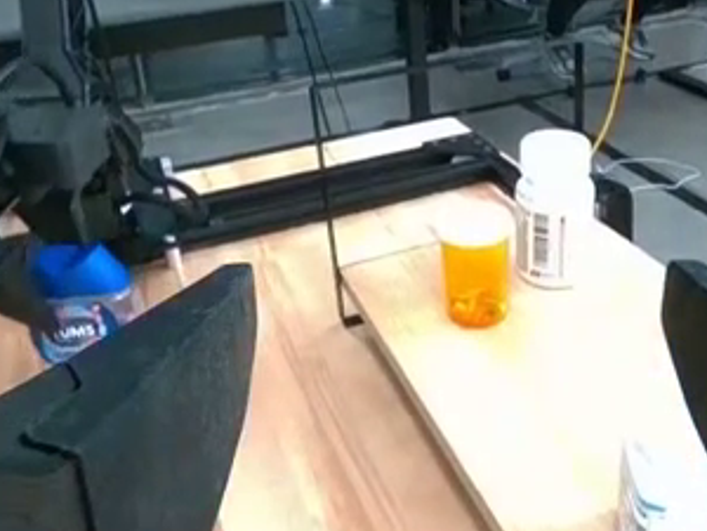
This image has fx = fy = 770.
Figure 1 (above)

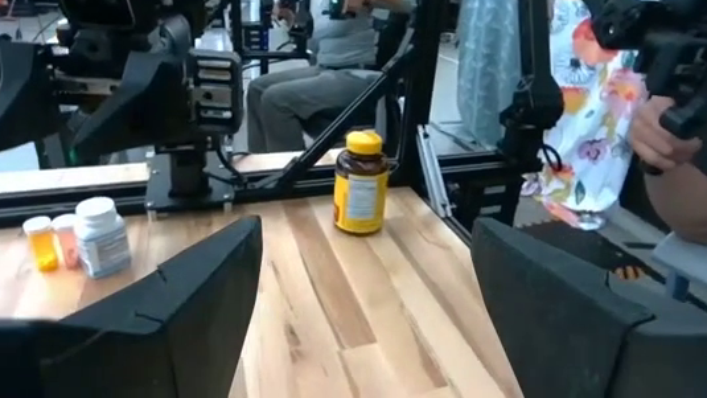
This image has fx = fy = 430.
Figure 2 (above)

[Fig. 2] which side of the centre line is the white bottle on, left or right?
left
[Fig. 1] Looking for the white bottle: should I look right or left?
right
